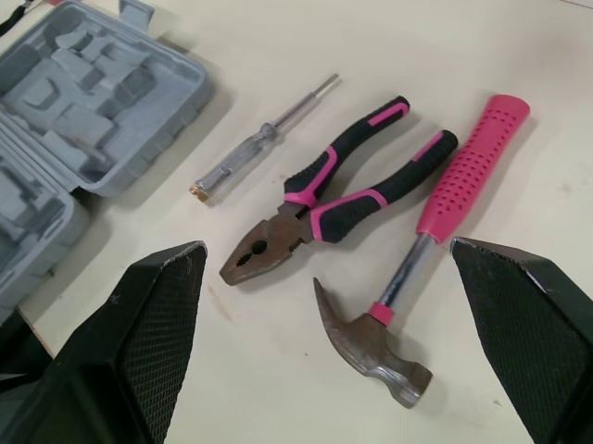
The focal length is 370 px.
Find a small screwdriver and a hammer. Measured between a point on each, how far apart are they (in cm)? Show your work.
Small screwdriver: at (205, 187), depth ≈ 23.2 cm
Hammer: at (359, 341), depth ≈ 17.2 cm
Gap across the image ≈ 11.8 cm
Depth gap = 23.2 - 17.2 = 6.0 cm
Total distance = sqrt(gap across the image^2 + depth gap^2) = sqrt(11.8^2 + 6.0^2) = 13.2 cm
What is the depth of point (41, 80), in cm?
30.4
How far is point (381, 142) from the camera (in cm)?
22.3
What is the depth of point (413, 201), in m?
0.20
